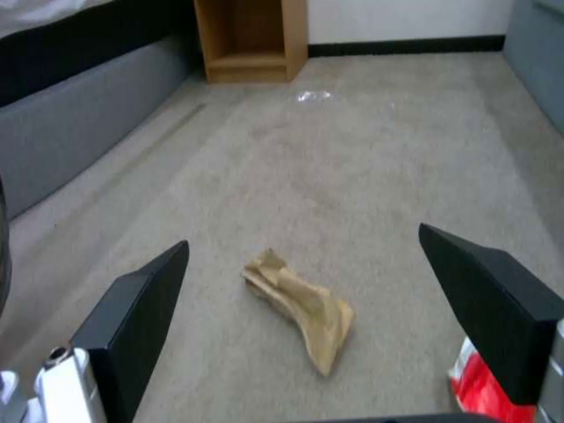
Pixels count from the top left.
camera depth of the crumpled tan paper at 299,302: 0.39 metres.
the spot at pixel 303,324 distance from viewpoint: 0.39 metres.
real distance the crumpled tan paper at 299,302 to the spot at pixel 303,324: 0.02 metres.
deeper of the spot at pixel 231,164 and the spot at pixel 288,97: The spot at pixel 288,97.
range the spot at pixel 381,219 to the spot at pixel 288,97: 0.65 metres.
farther of the spot at pixel 264,71 and the spot at pixel 381,219: The spot at pixel 264,71.
